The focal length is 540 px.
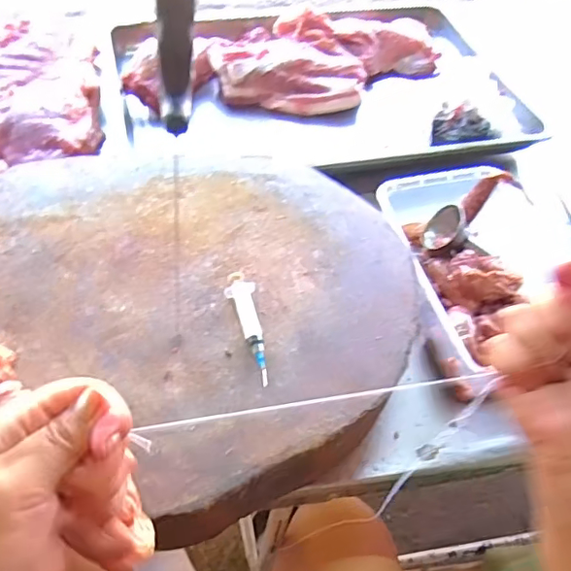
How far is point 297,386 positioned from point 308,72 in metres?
0.554

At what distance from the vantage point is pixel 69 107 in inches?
28.10

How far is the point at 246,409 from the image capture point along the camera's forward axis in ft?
1.337

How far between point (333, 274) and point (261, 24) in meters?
0.565

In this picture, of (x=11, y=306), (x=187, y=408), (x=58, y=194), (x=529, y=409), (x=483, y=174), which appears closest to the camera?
(x=529, y=409)

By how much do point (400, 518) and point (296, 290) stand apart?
86.9 centimetres

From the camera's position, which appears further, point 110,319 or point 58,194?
point 58,194

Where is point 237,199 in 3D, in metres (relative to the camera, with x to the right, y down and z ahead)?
(-0.050, -0.087, 0.561)

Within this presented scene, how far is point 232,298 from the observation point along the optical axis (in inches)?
18.63

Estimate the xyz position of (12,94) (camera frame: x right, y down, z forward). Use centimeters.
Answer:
(-35.6, -24.8, 70.4)

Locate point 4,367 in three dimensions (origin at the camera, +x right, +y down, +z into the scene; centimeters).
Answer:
(-21.4, 6.2, 39.8)

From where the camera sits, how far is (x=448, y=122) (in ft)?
2.482

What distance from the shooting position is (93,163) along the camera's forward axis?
575 mm

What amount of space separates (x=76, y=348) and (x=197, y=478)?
0.483 ft

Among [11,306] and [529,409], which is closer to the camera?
[529,409]

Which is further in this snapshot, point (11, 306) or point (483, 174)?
point (483, 174)

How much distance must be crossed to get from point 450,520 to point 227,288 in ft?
3.016

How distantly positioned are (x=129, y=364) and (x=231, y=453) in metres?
0.109

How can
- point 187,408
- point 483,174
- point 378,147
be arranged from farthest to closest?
1. point 378,147
2. point 483,174
3. point 187,408

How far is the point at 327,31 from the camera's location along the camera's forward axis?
2.833 feet

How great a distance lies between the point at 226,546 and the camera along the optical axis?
1096mm

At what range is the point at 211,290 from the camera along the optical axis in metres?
0.482

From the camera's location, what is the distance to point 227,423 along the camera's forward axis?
15.65 inches
